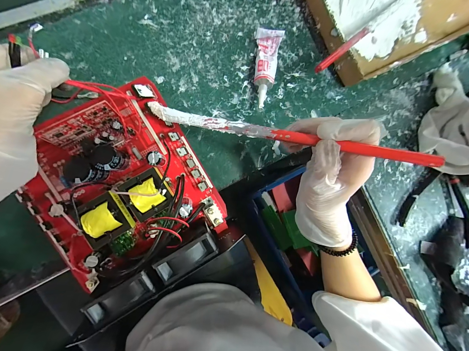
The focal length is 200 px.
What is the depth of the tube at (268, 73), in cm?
25.4
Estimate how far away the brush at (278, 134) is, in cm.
18.4
